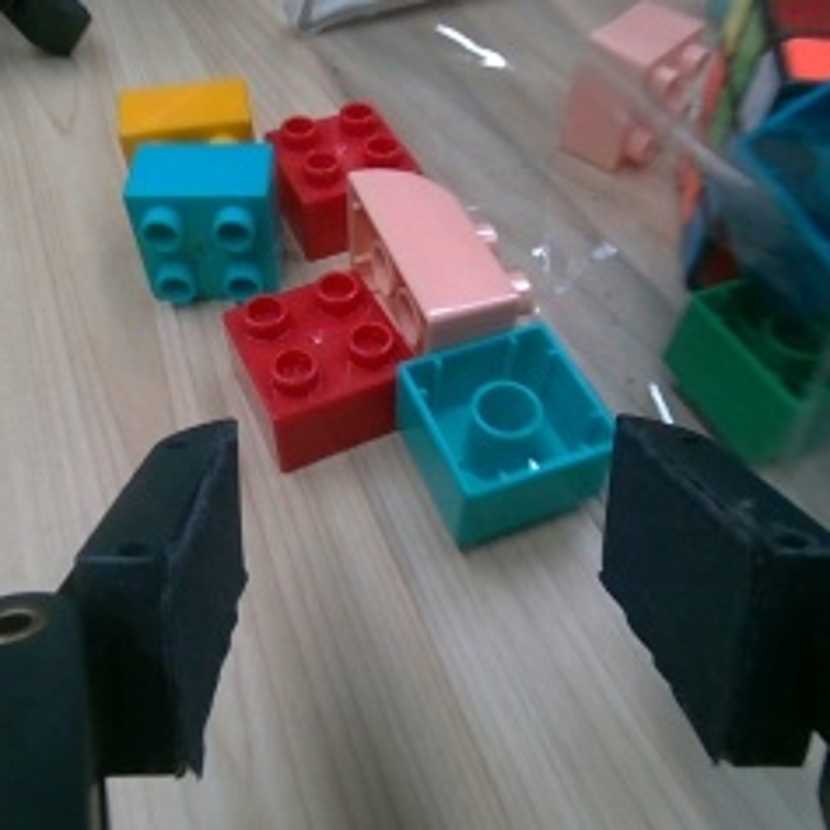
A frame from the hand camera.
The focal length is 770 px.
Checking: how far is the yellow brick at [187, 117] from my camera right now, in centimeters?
Approximately 17.9 centimeters.
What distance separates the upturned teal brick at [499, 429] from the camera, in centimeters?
I'd estimate 14.6 centimeters.
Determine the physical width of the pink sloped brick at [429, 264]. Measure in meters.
I'd put it at 0.024 meters.
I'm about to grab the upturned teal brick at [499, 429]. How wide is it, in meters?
Maybe 0.034 meters.
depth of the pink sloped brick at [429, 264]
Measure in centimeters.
Roughly 14.9 centimeters.
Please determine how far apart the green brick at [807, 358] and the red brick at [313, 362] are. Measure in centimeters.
They're about 9.3 centimeters apart.
